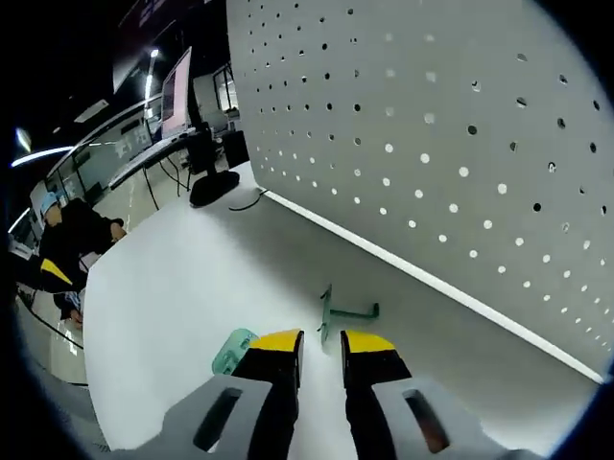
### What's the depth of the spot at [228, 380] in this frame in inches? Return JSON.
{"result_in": 2.0}

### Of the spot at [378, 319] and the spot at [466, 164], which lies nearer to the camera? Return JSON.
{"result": "spot at [466, 164]"}

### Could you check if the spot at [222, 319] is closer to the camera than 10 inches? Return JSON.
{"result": true}

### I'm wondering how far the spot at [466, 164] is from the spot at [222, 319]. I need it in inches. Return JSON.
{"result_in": 8.2}

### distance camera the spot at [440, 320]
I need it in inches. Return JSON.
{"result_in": 5.0}

